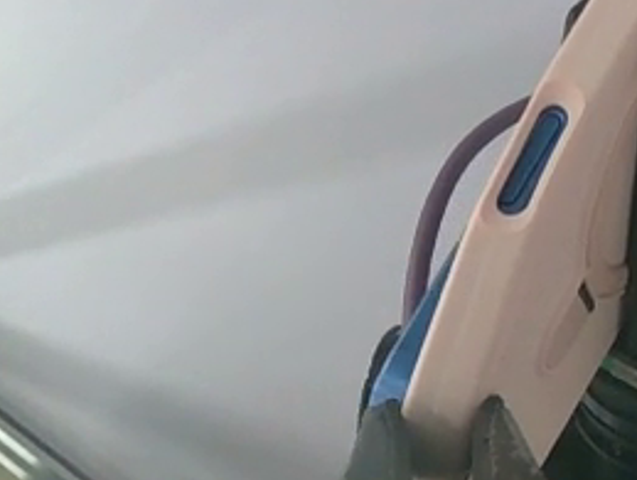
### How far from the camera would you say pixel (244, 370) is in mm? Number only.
741

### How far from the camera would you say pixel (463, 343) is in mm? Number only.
138

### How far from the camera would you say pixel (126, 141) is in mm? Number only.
743

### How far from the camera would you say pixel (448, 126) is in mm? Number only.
624

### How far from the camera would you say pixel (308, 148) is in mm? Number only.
675

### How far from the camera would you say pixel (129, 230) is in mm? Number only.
760

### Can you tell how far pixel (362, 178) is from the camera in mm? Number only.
661

